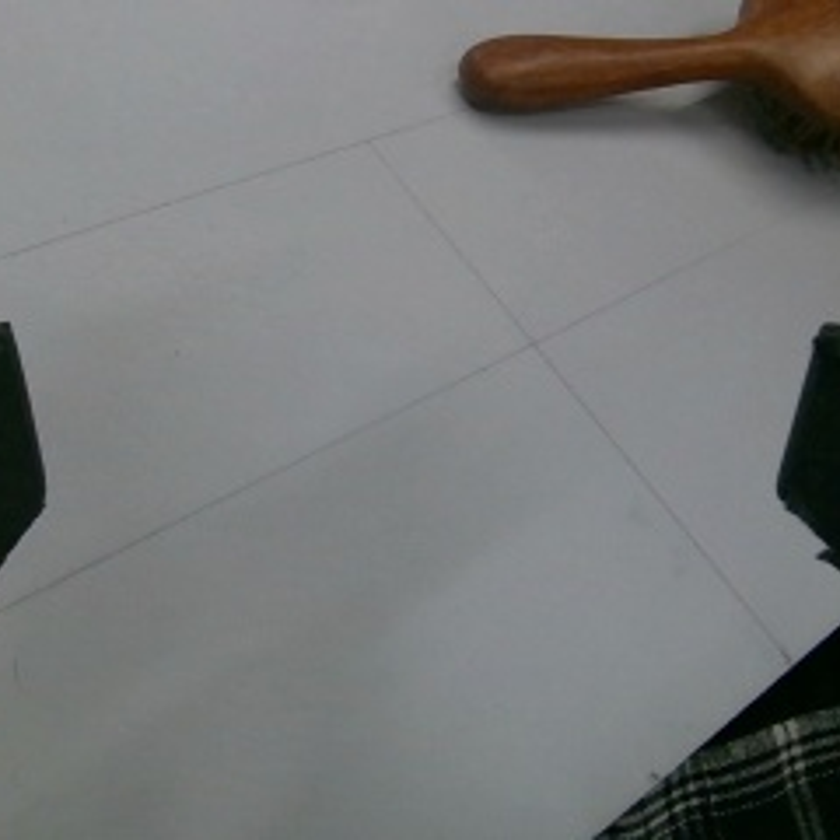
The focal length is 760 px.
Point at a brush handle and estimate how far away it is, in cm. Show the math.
Pixel: (523, 71)
Opposite edges: (460, 74), (750, 69)
Size in the image = √((750 - 460)² + (74 - 69)²) = 290 px
True size ≈ 10.4 cm
Depth = focal length · true size / size in the image = 760 · 10.4 / 290 = 27.3 cm
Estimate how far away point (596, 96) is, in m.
0.27
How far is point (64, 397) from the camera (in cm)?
19.2
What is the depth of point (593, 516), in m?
0.20
